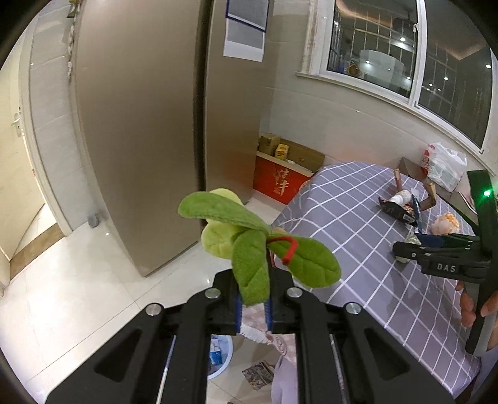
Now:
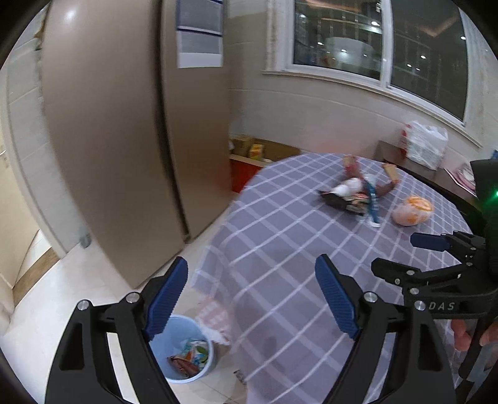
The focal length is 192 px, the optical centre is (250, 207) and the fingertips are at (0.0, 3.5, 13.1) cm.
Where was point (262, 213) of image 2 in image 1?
[336, 213]
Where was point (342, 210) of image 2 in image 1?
[396, 219]
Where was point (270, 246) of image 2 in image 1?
[351, 245]
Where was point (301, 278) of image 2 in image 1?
[380, 276]
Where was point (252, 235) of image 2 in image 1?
[333, 233]
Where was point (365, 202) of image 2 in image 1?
[412, 213]
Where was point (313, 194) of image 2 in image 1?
[371, 200]
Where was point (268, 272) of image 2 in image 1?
[358, 268]
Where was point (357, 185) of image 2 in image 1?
[408, 197]
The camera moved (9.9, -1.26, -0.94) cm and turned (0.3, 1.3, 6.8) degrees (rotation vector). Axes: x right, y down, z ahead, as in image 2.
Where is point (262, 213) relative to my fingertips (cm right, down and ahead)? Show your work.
Same point in image 1: (336, 213)
Lens distortion: too large to triangulate
Depth: about 25.9 cm
Right of the camera = (x - centre x) * depth / focal length = (262 - 250) * 25.9 / 192 = 1.6 cm
Down from the camera = (y - centre y) * depth / focal length = (213 - 207) * 25.9 / 192 = 0.8 cm
From the fingertips = (right, down, depth) - fingertips = (1.6, 0.8, 25.9) - (0.0, 3.5, 13.1) = (1.6, -2.7, 12.8) cm
Would the fingertips close on that exact spot? no
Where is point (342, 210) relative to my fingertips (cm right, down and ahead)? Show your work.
Same point in image 1: (396, 219)
Lens distortion: too large to triangulate
Depth: about 27.0 cm
Right of the camera: about 14.1 cm
Down from the camera: about 0.5 cm
From the fingertips = (right, down, depth) - fingertips = (14.1, 0.5, 27.0) - (0.0, 3.5, 13.1) = (14.1, -3.0, 13.9) cm
Would the fingertips close on that exact spot? no
